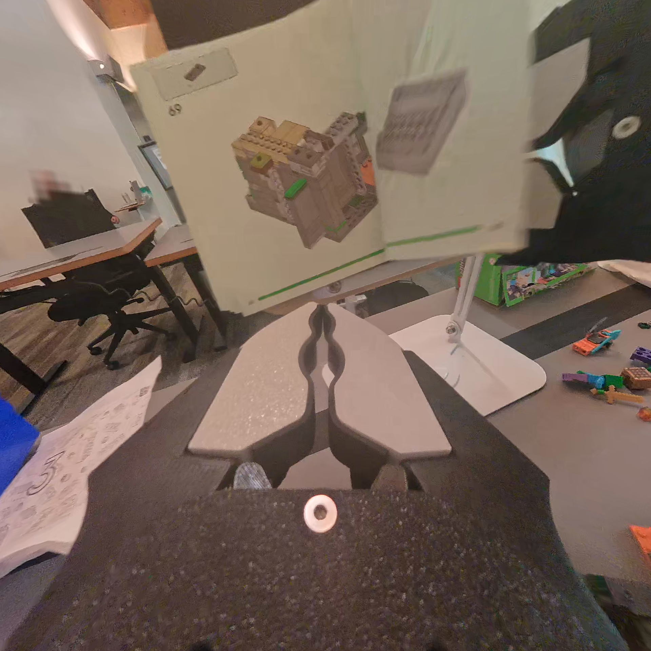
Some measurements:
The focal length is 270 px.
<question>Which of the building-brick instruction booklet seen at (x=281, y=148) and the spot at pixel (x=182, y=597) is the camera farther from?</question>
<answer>That would be the building-brick instruction booklet seen at (x=281, y=148).</answer>
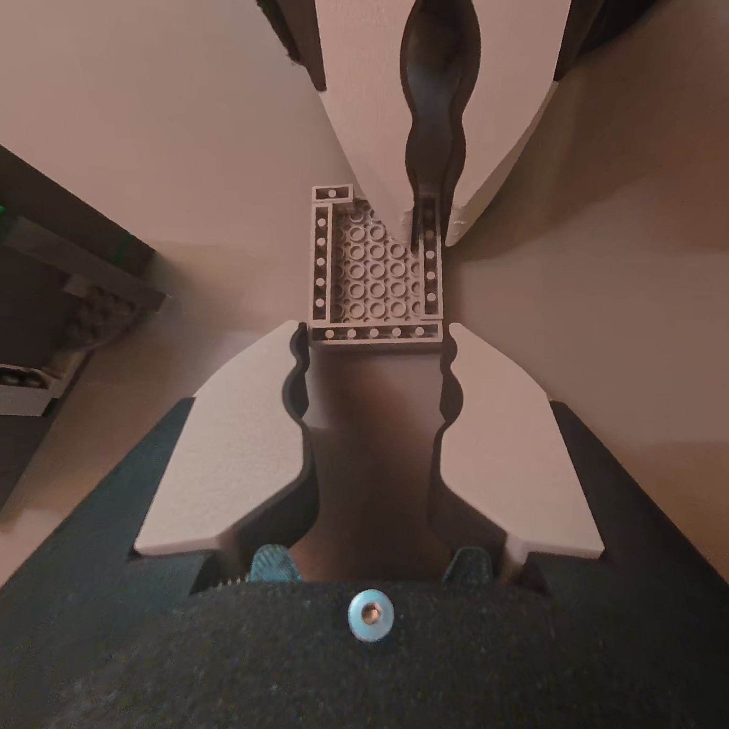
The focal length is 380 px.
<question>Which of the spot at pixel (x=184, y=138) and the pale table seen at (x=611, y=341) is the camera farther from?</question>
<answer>That would be the spot at pixel (x=184, y=138).</answer>
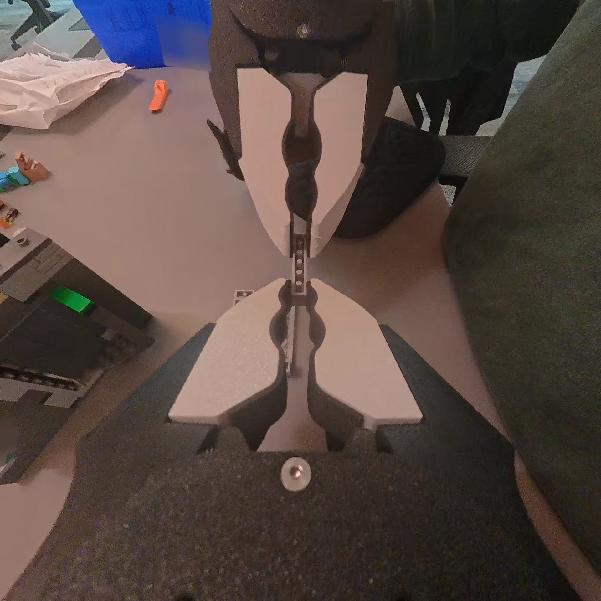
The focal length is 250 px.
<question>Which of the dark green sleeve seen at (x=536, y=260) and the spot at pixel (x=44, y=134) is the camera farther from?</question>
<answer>That would be the spot at pixel (x=44, y=134).</answer>
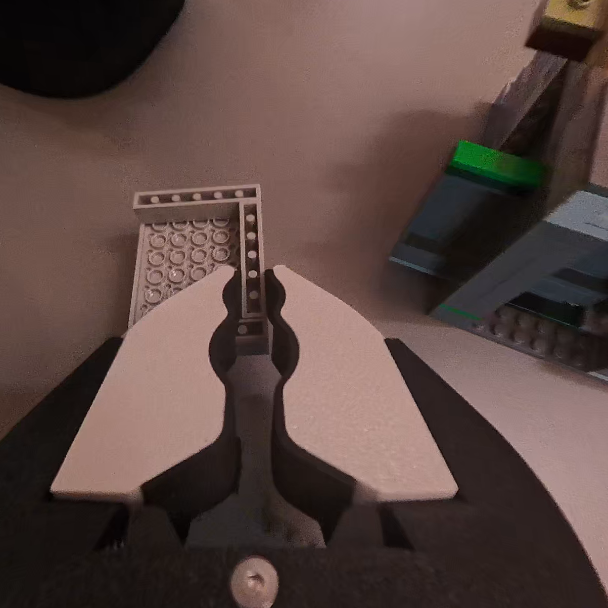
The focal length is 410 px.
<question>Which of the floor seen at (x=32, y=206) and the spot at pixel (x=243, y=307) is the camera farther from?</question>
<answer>That would be the floor seen at (x=32, y=206).</answer>
